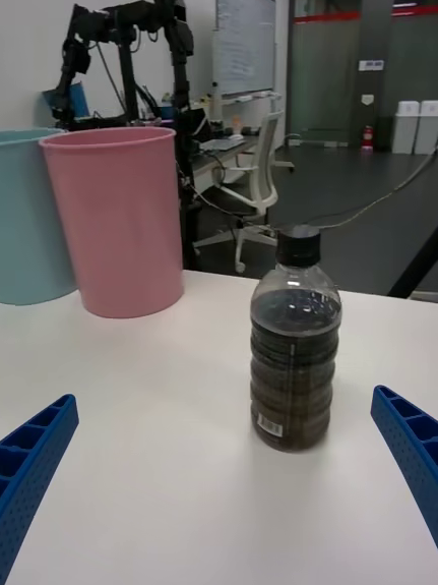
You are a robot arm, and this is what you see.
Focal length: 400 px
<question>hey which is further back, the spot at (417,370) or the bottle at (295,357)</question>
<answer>the spot at (417,370)</answer>
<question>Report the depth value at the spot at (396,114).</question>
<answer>563 cm</answer>
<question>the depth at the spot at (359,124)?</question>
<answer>595 cm</answer>
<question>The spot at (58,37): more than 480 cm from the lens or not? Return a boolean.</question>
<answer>false</answer>
